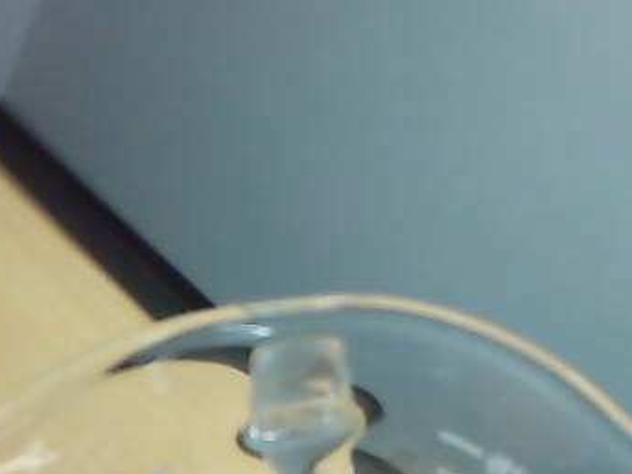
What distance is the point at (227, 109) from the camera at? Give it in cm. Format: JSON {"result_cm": 189.5}
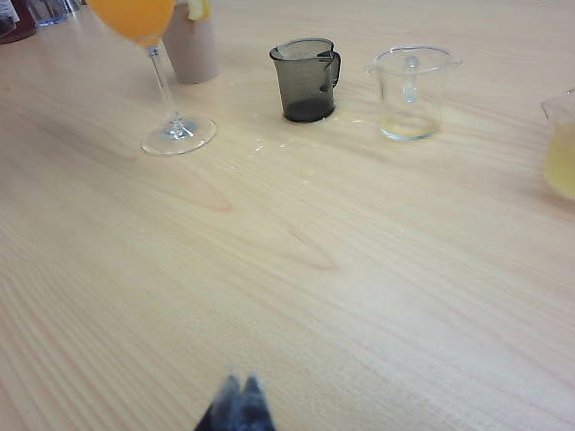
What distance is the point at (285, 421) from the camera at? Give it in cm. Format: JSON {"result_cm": 20.4}
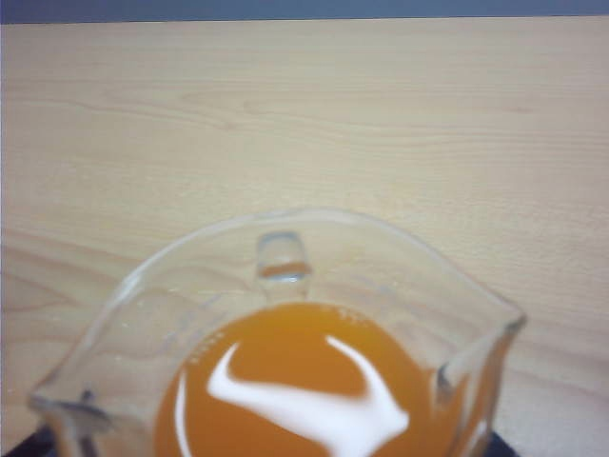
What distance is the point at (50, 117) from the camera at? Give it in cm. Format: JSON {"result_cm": 28.7}
